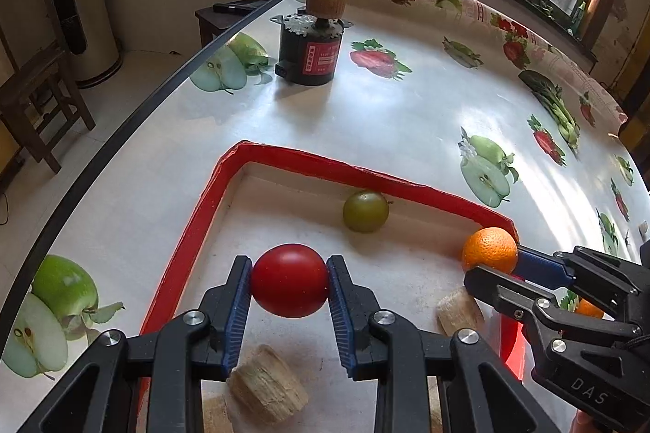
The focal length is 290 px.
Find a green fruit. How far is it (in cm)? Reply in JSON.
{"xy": [366, 211], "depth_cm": 16.2}
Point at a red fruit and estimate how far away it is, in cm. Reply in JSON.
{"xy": [289, 280], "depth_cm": 10.5}
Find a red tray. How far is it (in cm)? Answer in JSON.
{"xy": [192, 229], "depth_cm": 13.7}
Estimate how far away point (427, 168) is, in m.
0.214
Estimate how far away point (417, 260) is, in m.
0.165
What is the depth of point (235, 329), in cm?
8.1
